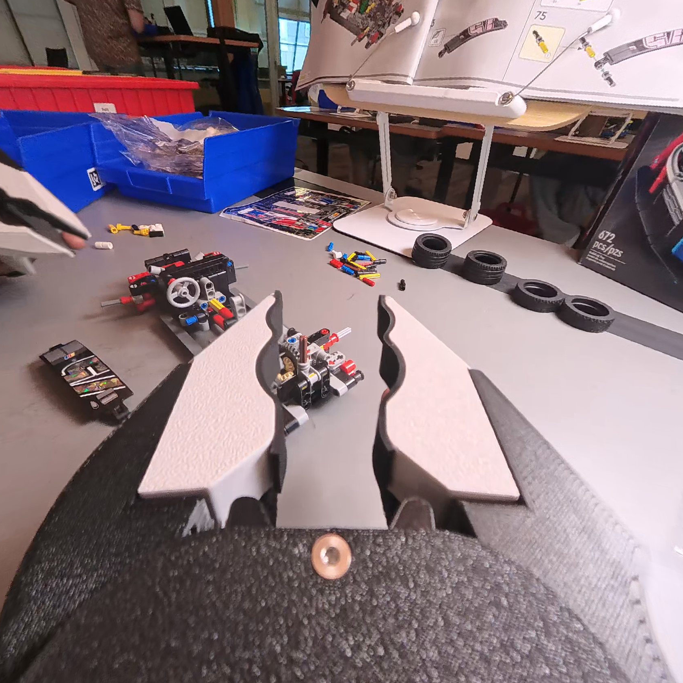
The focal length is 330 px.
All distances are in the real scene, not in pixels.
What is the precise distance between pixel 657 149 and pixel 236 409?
18.22 inches

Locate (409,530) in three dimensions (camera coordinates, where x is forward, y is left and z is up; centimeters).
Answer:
(5.5, -1.1, -3.0)

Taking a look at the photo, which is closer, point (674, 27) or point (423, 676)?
point (423, 676)

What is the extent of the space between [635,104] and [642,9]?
2.91 inches

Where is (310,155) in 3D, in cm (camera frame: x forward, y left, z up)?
(401.4, 42.7, 236.4)

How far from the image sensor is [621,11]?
268mm

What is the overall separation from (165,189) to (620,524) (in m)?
0.588

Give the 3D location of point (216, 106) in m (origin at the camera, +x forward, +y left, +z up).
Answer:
(3.397, 1.386, 2.563)

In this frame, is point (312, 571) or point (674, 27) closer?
point (312, 571)

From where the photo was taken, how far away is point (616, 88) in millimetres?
276

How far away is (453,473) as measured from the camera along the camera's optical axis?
0.221ft

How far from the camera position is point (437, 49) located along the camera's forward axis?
0.339m

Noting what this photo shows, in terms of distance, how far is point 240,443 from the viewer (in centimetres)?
7.2

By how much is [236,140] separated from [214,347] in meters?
0.487

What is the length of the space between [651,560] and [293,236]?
1.388ft

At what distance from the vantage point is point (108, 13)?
2.245 m

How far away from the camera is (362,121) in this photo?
1683 mm

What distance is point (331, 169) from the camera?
3.450 metres

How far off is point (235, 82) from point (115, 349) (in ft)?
12.768

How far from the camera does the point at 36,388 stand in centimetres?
21.7
